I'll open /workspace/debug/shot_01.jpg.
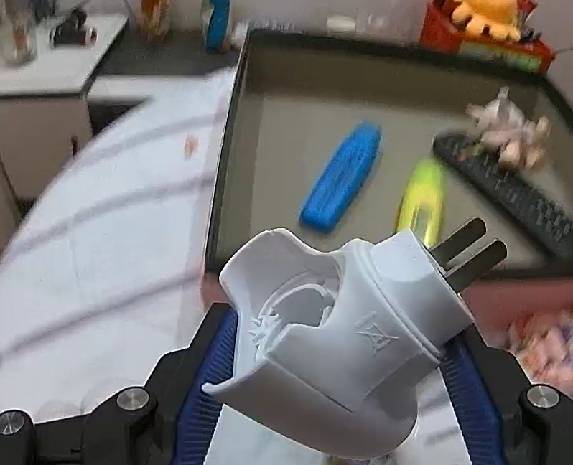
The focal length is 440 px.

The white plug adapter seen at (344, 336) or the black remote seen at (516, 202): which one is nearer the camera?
white plug adapter
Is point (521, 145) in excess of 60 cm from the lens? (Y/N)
N
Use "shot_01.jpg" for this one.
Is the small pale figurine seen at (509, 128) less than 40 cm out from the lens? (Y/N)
Y
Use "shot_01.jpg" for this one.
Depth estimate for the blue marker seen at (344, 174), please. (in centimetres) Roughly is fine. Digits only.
28
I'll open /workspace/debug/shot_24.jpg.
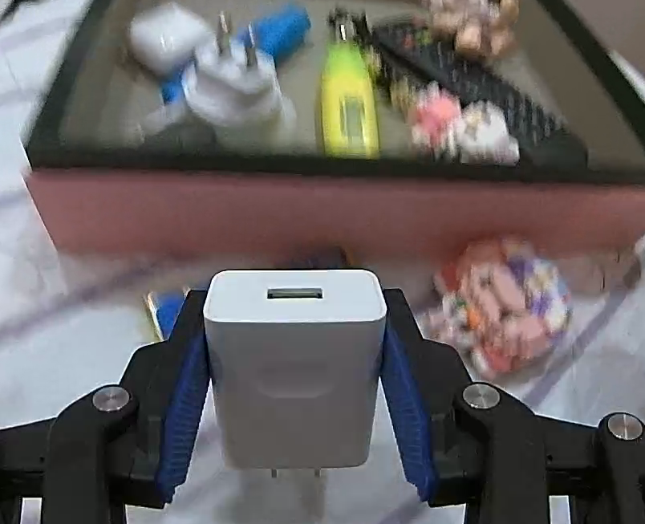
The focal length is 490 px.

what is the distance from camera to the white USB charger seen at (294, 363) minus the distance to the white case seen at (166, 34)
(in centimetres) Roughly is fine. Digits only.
-12
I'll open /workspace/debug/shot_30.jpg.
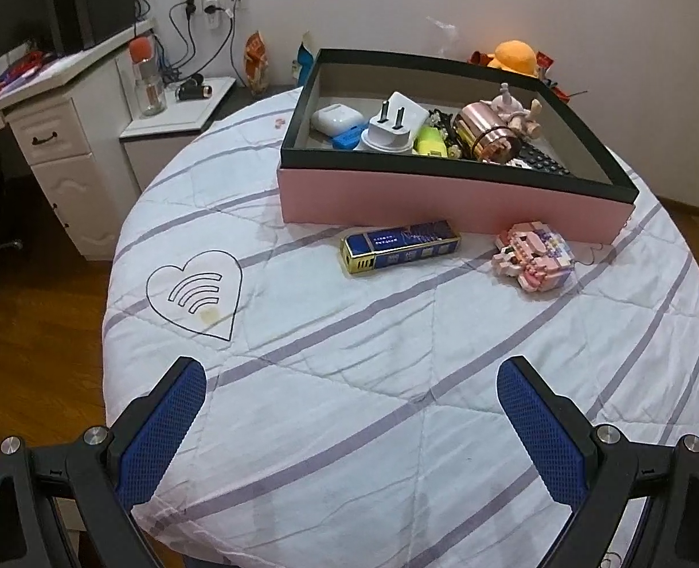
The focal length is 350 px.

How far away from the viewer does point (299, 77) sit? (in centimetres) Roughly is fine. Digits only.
97
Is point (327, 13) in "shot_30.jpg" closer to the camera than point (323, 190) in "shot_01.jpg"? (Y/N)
N
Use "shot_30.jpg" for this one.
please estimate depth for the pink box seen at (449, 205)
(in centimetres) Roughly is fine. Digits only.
23
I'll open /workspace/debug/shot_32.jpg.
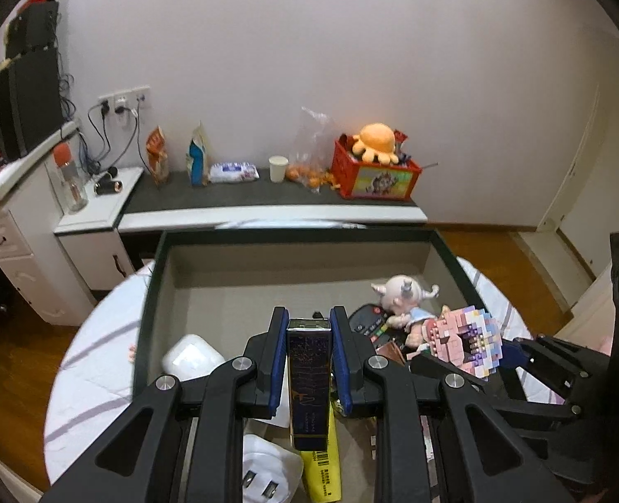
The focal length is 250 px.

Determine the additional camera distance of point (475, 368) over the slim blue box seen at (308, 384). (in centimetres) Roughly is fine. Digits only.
2
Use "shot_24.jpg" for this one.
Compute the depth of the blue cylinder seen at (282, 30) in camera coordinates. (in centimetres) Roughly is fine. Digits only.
25
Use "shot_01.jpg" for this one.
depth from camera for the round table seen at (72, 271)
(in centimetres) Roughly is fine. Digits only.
23
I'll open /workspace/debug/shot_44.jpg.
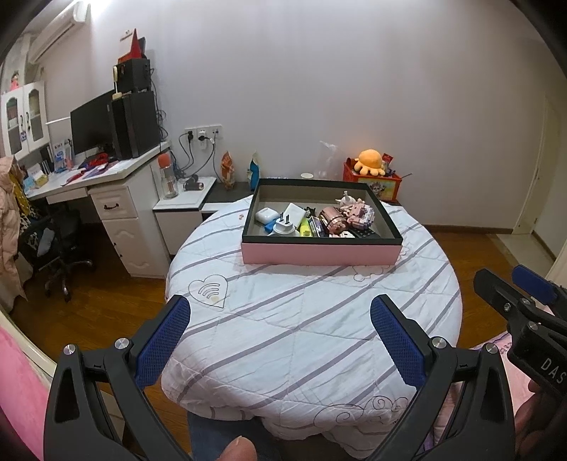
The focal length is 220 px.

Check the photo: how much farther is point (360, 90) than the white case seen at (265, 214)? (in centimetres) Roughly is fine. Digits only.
57
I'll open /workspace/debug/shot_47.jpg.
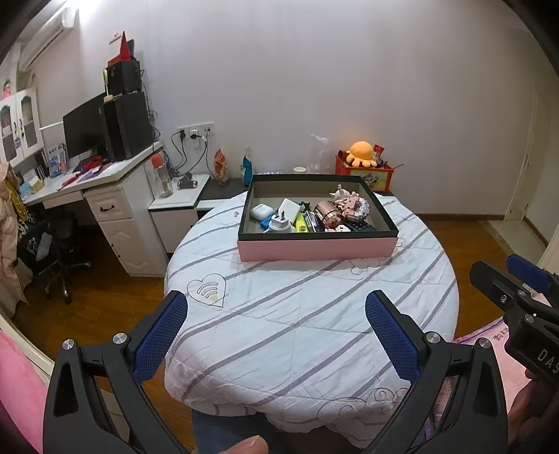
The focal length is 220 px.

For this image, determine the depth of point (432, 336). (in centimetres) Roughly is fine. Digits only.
6
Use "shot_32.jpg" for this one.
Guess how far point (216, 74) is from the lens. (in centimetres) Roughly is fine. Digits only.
71
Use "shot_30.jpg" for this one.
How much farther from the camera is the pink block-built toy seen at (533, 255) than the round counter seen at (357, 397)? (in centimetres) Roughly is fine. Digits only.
4
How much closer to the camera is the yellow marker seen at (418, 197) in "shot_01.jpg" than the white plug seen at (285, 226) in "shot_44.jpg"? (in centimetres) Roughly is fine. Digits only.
10
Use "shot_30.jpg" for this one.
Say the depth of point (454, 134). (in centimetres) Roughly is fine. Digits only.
30
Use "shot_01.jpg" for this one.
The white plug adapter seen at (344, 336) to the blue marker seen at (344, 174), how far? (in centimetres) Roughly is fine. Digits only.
20
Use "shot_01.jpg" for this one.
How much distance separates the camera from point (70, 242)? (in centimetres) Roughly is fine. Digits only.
25
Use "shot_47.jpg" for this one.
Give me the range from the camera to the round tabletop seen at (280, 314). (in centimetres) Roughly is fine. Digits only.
29
